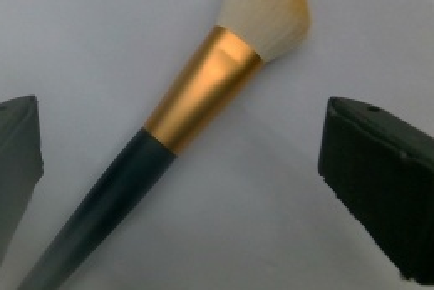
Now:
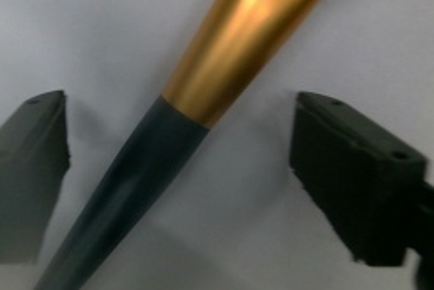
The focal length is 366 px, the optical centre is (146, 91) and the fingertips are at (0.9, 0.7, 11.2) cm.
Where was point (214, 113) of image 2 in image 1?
[181, 144]
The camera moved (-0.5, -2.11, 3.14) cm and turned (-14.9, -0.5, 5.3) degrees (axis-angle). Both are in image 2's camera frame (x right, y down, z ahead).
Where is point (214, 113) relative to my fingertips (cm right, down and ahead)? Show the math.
Match in image 1: (181, 144)
Lens distortion: small
With the camera's turn undone = (181, 144) rotated by (14.9, 0.5, -5.3) degrees = (184, 45)
Disparity in y = 45 - 113 = -68 px
Pixels from centre = 45 - 91 = -46 px
Depth = (focal length × move down - pixels from centre × move ahead) / disparity = (366 × (-2.11) - (-46) × 3.14) / (-68) = (-772.26 - (-144.44)) / (-68) = -627.82 / (-68) = 9.2 cm
Right of the camera = (x - centre x) × depth / focal length = (214 - 146) × 9.2 / 366 = 1.7 cm
Down from the camera = (y - centre y) × depth / focal length = (113 - 91) × 9.2 / 366 = 0.6 cm
From the fingertips = (right, down, depth) - fingertips = (1.7, 0.6, 9.2) - (0.9, 0.7, 11.2) = (0.8, -0.1, -2.0) cm
If I closed now, would that point be between the fingertips? yes
